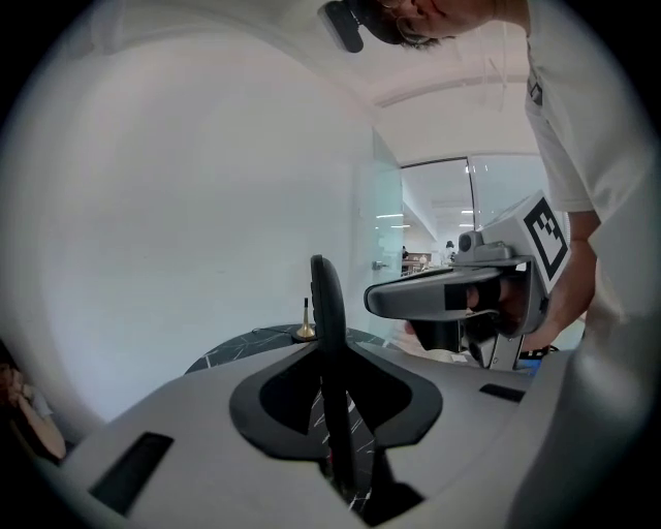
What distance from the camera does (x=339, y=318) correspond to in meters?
0.102

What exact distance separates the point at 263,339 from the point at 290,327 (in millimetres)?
164

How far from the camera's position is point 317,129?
2.732ft

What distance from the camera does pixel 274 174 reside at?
68.3 centimetres

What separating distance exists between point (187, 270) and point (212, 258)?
0.105 meters

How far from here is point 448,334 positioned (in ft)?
0.431

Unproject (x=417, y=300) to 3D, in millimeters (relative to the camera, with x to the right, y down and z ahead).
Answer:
(65, 27, 106)

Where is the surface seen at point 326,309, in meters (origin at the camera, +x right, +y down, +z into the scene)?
(-0.003, 0.030, 0.103)

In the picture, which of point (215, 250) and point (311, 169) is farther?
point (311, 169)

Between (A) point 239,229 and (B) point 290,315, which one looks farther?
(B) point 290,315

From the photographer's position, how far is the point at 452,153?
138.7cm

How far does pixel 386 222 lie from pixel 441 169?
1743mm

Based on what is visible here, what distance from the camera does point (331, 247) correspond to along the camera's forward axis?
1.050 metres

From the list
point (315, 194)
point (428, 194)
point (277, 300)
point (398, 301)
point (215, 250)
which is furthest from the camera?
point (428, 194)

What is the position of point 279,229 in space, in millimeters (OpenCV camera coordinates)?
(-257, -174, 749)

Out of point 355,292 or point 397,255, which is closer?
point 355,292

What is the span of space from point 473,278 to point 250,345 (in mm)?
719

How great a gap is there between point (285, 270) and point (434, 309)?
0.767 meters

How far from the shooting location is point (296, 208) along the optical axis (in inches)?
31.92

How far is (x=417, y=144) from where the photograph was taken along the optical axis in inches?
60.68

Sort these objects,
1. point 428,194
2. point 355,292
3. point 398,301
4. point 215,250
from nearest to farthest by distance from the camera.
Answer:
point 398,301
point 215,250
point 355,292
point 428,194

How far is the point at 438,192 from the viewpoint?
9.447 ft
